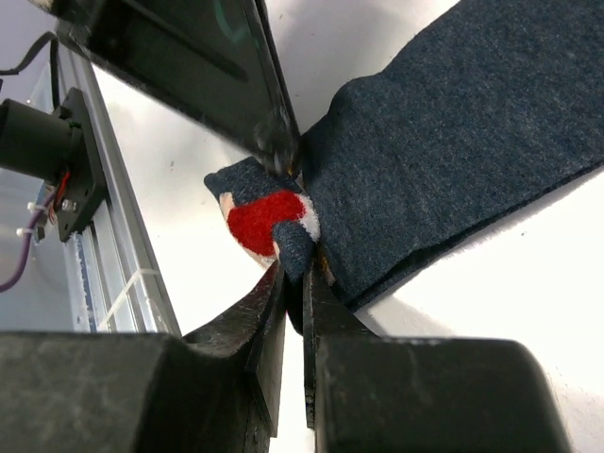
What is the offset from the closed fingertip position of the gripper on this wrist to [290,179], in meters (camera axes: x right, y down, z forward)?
(-0.003, -0.037, 0.007)

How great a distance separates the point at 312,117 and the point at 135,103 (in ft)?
0.72

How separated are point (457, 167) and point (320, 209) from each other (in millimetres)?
54

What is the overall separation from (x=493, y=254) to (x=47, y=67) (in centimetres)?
67.7

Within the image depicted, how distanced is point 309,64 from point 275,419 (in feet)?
0.53

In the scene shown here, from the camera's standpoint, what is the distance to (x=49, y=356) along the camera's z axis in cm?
3.3

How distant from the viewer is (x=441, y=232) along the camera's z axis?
12.2 cm

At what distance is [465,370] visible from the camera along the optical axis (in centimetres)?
3.2

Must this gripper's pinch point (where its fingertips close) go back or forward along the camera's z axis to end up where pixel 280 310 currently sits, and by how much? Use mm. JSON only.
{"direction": "back", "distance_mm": 21}

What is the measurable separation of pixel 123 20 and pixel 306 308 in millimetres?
118

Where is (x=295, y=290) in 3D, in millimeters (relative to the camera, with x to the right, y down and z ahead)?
(-5, 24, 137)

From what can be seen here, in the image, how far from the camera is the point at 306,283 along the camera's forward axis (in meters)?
0.12

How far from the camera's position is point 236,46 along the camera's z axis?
0.446 feet

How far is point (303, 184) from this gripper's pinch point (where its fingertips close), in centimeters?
3.7

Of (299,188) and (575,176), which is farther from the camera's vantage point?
(299,188)

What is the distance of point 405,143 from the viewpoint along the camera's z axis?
0.14 meters

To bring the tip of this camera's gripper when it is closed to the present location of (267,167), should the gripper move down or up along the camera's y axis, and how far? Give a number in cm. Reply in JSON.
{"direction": "up", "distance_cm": 4.2}

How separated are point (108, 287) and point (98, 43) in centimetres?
19.3

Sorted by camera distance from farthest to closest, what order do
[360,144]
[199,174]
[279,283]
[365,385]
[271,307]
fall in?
[199,174], [360,144], [279,283], [271,307], [365,385]

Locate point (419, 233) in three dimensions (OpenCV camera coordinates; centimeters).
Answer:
(3.7, 0.3, 12.6)

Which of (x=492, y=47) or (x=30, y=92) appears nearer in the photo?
(x=492, y=47)

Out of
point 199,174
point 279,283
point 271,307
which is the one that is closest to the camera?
point 271,307

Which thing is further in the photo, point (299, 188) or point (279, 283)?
point (299, 188)

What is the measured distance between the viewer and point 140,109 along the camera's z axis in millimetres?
313

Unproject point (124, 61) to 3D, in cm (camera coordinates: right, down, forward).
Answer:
(-6.7, -5.8, 13.2)

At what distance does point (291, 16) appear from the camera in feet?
0.69

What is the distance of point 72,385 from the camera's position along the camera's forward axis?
0.03m
